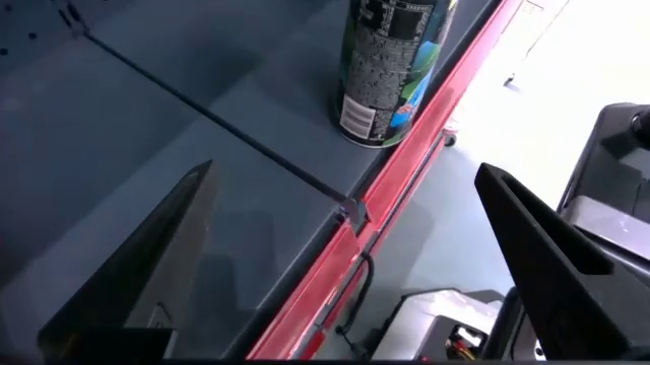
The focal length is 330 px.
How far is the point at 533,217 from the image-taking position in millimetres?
104

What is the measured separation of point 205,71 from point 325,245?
0.610 ft

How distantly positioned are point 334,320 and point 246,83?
0.888 m

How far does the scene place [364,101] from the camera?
228mm

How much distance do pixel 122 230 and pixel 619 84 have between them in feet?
6.722

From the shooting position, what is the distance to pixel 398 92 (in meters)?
0.216

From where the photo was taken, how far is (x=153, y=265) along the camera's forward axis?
0.260 ft

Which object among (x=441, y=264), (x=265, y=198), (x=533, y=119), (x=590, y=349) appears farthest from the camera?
(x=533, y=119)

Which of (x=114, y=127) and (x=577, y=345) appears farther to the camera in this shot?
(x=114, y=127)

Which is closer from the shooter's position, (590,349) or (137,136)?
(590,349)

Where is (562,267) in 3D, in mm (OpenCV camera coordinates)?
(61, 19, 86)

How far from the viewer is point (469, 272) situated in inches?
45.34

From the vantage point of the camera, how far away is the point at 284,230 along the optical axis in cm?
22.8

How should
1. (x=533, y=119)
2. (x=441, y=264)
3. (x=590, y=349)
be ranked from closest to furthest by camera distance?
(x=590, y=349) → (x=441, y=264) → (x=533, y=119)

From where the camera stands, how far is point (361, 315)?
3.449ft

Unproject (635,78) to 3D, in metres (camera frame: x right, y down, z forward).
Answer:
(1.423, -0.519, 1.543)

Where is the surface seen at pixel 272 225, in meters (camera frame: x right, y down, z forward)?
(-0.035, 0.024, 0.229)

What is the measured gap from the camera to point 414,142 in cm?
28.6

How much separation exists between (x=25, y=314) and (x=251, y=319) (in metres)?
0.129

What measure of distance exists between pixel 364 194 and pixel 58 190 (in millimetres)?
214

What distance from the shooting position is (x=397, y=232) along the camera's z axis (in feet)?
3.948

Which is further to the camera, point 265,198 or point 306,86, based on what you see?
point 306,86

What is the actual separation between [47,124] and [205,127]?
11.8 centimetres
